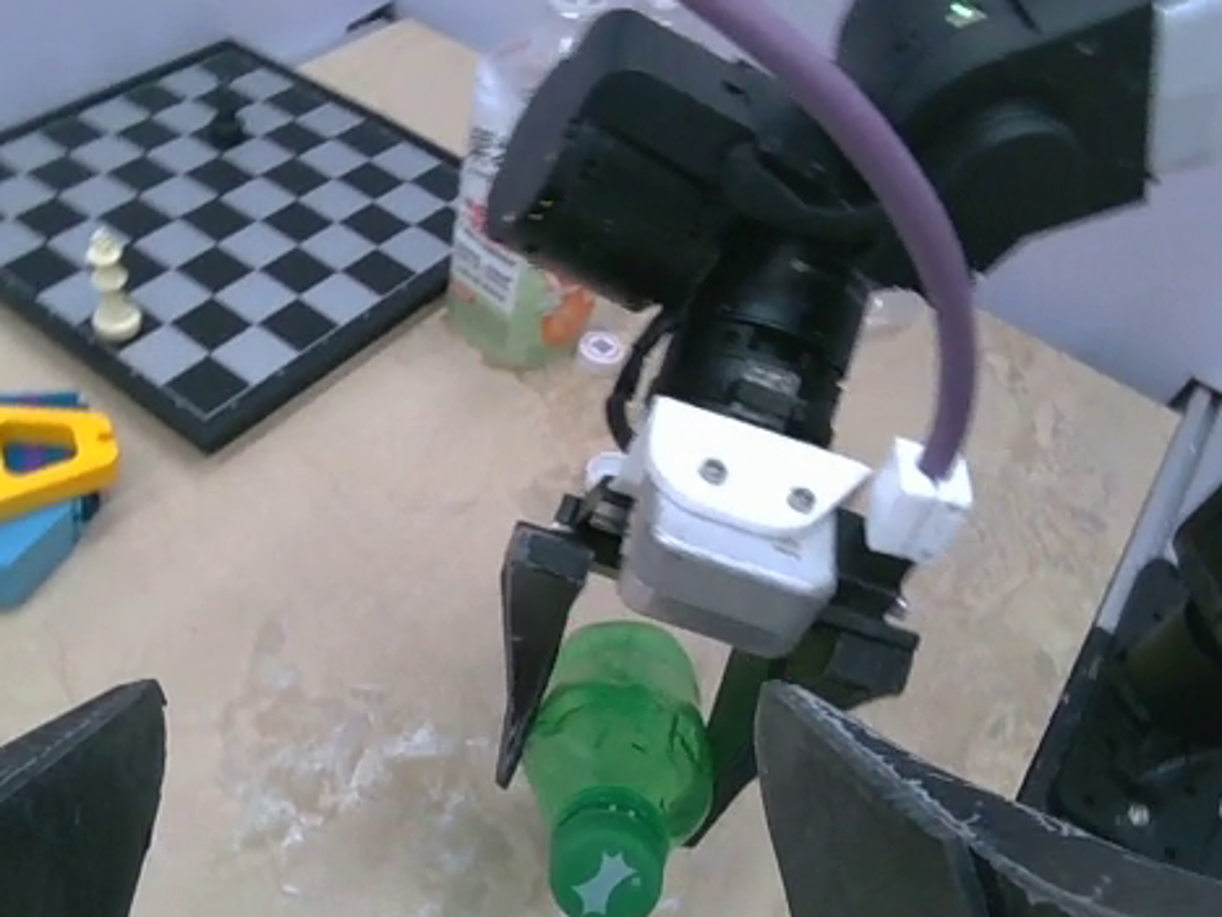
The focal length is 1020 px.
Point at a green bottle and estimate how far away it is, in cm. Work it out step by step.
Position in the image: (614, 748)
Opposite edges: (534, 790), (709, 759)
Size in pixels = sqrt((709 - 534)**2 + (790 - 759)**2) = 178 px
Real size ~ 5.7 cm
Depth = focal length * real size / size in pixels = 1020 * 5.7 / 178 = 32.7 cm
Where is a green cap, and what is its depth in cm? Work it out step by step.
Position in the image: (609, 847)
Opposite edges: (552, 860), (664, 860)
Size in pixels = 664 - 552 = 112 px
Real size ~ 2.9 cm
Depth = focal length * real size / size in pixels = 1020 * 2.9 / 112 = 26.4 cm
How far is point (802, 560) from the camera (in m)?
0.210
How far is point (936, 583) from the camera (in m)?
0.571
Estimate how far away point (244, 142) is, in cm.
70.9
